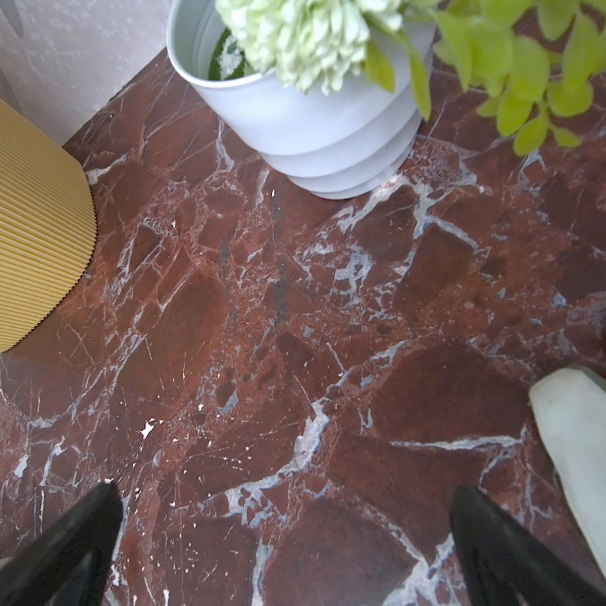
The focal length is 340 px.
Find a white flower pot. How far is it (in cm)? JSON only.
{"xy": [335, 140], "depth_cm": 16.6}
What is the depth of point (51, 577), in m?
0.067
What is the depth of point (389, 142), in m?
0.185
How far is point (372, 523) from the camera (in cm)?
17.5
